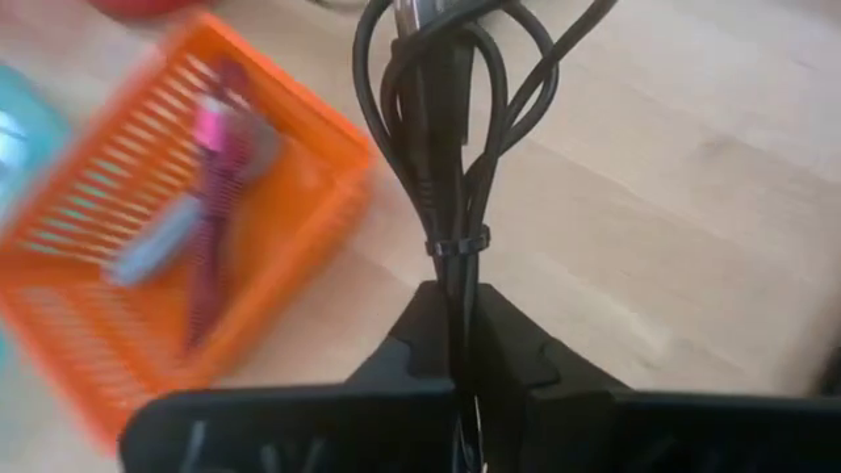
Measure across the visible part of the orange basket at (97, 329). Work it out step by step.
Actual span ≈ 15.1 cm
Edge pixels: (48, 374), (303, 86)
Apparent span = √((303 − 48)² + (374 − 86)²) = 385 px
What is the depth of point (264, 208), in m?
0.227
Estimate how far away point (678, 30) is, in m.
0.215
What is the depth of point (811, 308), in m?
0.182
